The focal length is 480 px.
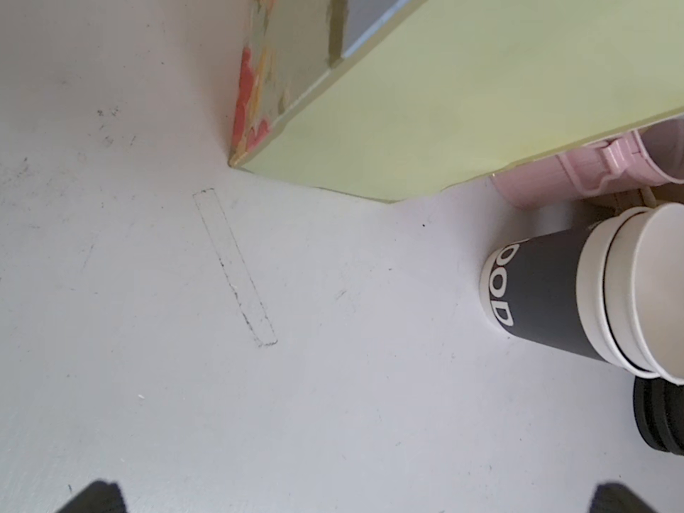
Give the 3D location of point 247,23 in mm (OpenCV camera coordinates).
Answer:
(-55, -129, 279)

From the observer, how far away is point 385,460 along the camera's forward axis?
1.003ft

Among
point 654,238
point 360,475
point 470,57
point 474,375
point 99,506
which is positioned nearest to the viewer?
point 99,506

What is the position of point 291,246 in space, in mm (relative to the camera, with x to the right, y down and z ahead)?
(-29, -6, 285)

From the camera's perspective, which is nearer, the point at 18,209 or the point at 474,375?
the point at 18,209

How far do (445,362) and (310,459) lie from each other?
0.11 m

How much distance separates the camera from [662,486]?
0.44m

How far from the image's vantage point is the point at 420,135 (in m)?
0.20

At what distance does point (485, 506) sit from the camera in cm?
34.1

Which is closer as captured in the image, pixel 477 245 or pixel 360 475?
pixel 360 475

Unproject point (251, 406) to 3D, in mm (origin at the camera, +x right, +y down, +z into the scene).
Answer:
(-50, 78, 269)

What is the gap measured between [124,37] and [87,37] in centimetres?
1.7

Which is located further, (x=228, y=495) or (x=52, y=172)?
(x=228, y=495)

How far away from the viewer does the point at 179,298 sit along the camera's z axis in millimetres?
256

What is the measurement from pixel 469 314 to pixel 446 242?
52mm

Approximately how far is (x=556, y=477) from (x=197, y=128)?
35.7 centimetres

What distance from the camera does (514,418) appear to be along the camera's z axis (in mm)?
358

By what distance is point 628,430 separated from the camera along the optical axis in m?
0.42

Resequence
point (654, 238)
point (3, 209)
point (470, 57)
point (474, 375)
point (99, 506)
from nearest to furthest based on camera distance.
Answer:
point (99, 506)
point (470, 57)
point (3, 209)
point (654, 238)
point (474, 375)

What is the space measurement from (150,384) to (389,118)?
0.17m

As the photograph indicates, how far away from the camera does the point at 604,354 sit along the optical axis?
0.847 ft

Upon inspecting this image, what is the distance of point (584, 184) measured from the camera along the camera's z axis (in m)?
0.30

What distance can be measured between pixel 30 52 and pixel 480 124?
21.3 cm
